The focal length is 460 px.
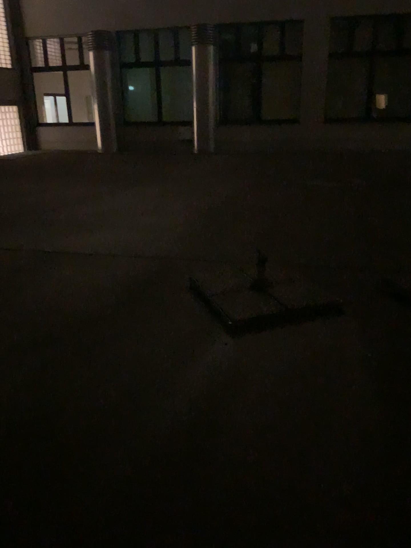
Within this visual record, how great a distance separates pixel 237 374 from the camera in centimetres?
250

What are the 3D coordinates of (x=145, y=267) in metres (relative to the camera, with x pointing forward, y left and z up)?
(4.05, 0.53, 0.00)

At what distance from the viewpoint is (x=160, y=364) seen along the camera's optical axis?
8.60 ft

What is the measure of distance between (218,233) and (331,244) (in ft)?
3.96

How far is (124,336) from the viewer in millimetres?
2926

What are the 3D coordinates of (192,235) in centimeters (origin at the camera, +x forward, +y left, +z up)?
(493, 13, 35)

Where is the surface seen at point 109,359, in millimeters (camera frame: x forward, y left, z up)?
(2676, 561, -539)

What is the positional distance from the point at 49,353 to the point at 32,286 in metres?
1.12

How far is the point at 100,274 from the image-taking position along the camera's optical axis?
12.9 ft

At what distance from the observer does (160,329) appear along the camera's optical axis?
118 inches

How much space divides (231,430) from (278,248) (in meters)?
2.61

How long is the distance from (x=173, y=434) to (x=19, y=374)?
3.40 ft

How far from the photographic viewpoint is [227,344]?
2801mm

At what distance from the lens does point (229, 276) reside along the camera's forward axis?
3.60 meters

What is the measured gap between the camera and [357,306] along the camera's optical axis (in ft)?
10.6

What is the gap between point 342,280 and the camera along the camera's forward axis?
3674 millimetres
